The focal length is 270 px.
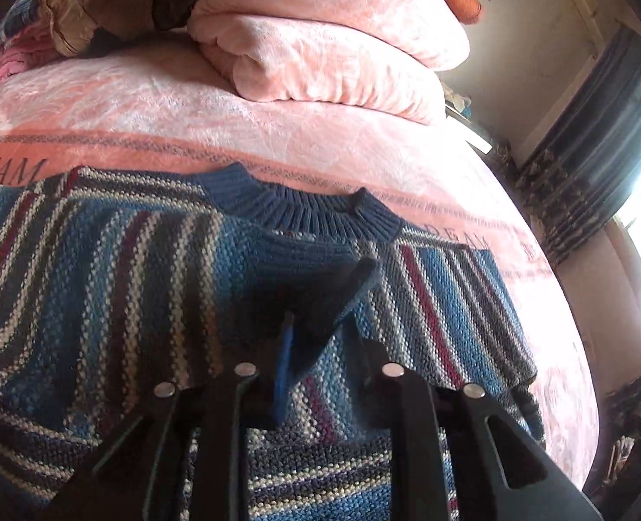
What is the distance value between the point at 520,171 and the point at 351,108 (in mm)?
2475

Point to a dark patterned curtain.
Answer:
(591, 144)

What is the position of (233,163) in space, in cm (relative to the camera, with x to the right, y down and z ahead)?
(-7.8, -8.7, 22.0)

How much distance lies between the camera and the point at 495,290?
254mm

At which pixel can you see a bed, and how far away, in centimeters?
[275,114], 32.6 centimeters

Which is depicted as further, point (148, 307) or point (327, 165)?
point (327, 165)

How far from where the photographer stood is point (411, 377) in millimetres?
70

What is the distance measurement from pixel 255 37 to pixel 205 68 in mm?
141

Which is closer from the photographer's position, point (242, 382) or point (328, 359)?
point (242, 382)

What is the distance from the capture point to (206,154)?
22.6cm

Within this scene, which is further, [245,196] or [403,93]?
[403,93]

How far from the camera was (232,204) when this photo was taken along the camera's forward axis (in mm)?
191

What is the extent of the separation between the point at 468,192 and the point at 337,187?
335mm

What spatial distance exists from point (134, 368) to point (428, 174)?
1.514ft

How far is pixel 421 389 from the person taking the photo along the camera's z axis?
6.4 cm

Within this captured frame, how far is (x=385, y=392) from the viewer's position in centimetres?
7.0

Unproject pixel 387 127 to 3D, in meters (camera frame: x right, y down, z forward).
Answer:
(0.133, -0.262, 0.468)

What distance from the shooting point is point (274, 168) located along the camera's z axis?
0.836 feet

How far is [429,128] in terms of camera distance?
623 millimetres
